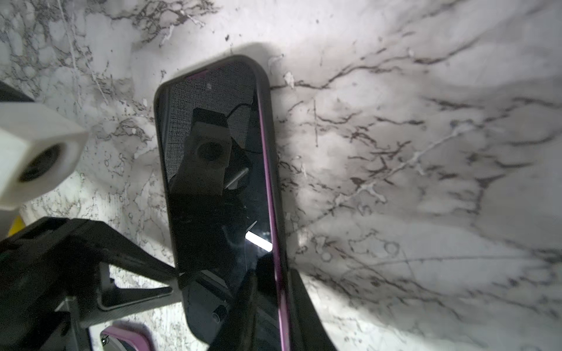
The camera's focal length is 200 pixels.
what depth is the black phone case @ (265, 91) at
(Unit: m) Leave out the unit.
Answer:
0.095
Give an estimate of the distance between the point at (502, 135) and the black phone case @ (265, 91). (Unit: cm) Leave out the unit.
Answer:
8.9
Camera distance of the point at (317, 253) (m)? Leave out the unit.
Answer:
0.098
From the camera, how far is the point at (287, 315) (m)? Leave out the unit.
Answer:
0.100
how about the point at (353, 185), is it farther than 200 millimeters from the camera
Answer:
nope
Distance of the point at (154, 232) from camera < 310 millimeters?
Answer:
yep
